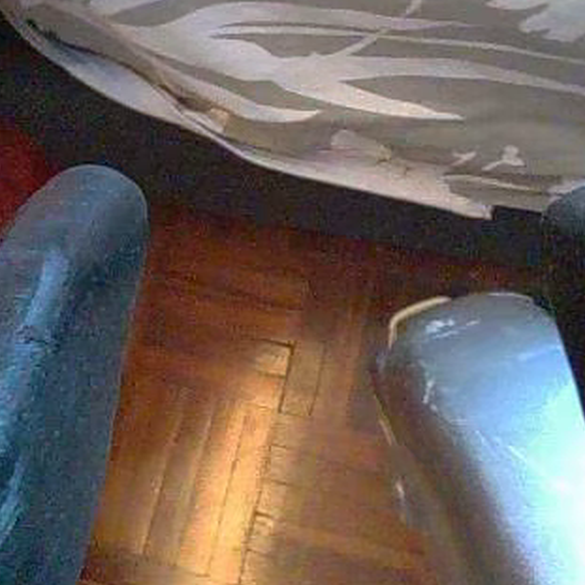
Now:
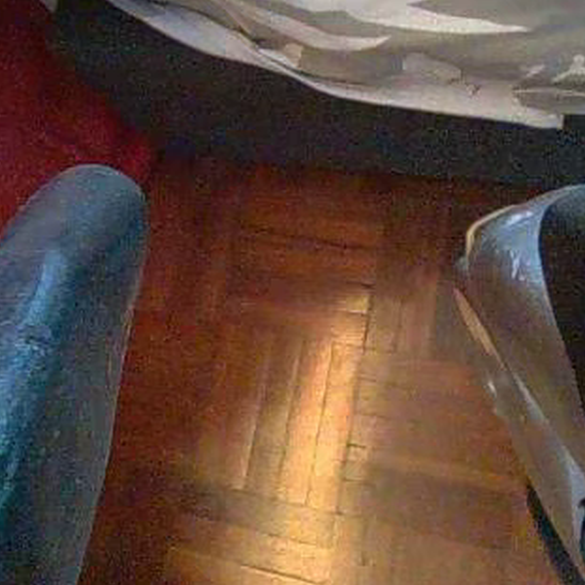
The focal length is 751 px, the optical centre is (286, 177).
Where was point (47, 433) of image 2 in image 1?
on the gripper
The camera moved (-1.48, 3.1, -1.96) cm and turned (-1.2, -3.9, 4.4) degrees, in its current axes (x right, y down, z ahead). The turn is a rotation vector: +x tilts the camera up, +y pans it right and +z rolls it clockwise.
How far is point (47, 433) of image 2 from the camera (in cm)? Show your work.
In image 1: it moves with the camera, so can't triangulate
Depth by eye ~ 6.1 cm
